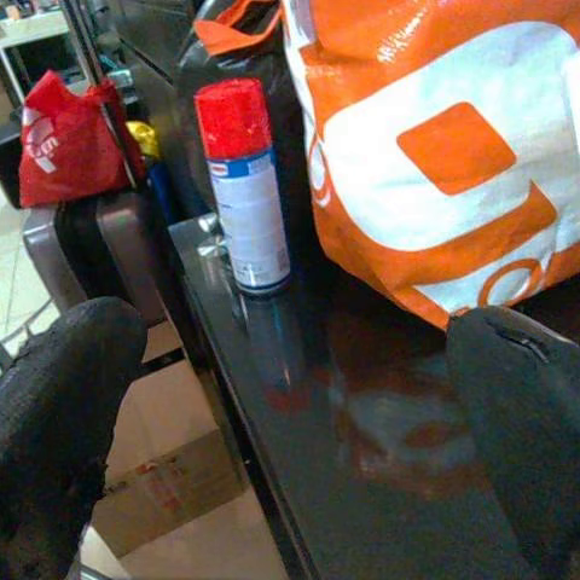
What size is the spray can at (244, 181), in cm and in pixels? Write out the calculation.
Actual span: about 20.1 cm
Opposite edges: (226, 80), (264, 290)
Span in the image = sqrt((264 - 226)^2 + (290 - 80)^2) = 213 px
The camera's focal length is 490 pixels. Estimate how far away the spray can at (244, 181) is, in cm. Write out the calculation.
Depth = focal length * actual span / span in the image = 490 * 20.1 / 213 = 46.2 cm
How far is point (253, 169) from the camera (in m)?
0.429
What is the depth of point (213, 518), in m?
0.986
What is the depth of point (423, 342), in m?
0.415
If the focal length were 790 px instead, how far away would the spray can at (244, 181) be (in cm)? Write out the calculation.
Depth = focal length * actual span / span in the image = 790 * 20.1 / 213 = 74.5 cm
